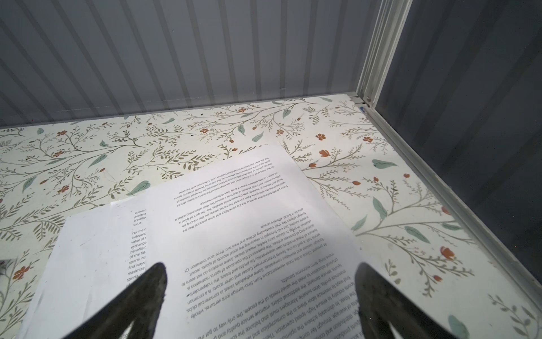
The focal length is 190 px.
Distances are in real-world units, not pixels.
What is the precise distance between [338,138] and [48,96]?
627 mm

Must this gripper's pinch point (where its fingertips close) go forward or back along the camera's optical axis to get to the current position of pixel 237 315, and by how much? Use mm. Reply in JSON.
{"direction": "forward", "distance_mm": 69}

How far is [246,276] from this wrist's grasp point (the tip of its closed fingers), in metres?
0.10

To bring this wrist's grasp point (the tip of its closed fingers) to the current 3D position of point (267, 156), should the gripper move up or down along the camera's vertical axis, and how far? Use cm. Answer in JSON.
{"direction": "up", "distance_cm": 6.4}

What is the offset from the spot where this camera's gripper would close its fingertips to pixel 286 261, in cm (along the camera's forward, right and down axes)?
(9.7, 2.6, 4.0)

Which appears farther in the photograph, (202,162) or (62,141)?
(62,141)

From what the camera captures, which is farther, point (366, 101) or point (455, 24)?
point (366, 101)

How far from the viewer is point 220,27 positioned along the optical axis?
1.200 ft

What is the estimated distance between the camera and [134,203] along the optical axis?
253mm

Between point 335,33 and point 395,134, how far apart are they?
0.22 m

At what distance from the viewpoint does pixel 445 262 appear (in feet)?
0.59

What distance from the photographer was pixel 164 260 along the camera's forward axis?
19.9 cm

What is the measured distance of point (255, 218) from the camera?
0.743 ft

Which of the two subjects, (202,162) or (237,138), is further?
(237,138)

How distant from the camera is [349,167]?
27.1 cm

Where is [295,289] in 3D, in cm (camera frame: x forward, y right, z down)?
(17.4, 3.1, 10.6)

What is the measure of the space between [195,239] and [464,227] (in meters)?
0.29

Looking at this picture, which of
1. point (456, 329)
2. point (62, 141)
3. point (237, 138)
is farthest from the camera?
point (62, 141)

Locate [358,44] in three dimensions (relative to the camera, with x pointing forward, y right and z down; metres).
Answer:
(0.400, 0.205, -0.239)

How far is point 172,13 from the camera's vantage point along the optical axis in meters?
0.35

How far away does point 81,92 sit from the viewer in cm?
42.7

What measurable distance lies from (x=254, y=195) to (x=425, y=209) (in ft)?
0.66

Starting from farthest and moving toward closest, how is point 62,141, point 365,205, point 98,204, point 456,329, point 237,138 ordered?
point 62,141 > point 237,138 > point 98,204 > point 365,205 > point 456,329

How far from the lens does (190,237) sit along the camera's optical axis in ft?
0.71

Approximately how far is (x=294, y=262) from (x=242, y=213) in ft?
0.26

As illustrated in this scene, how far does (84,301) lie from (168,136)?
24.5cm

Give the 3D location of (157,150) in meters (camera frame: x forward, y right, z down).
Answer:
(0.327, -0.178, -0.023)
